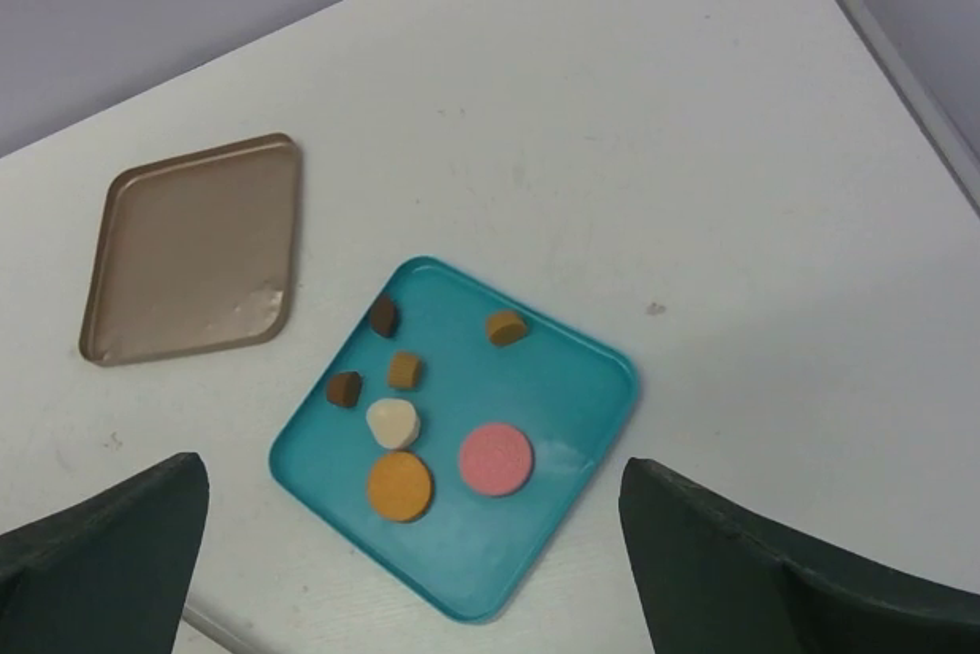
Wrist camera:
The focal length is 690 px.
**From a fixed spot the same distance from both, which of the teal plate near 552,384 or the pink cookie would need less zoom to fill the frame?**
The teal plate.

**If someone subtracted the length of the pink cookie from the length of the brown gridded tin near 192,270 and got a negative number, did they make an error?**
Yes.

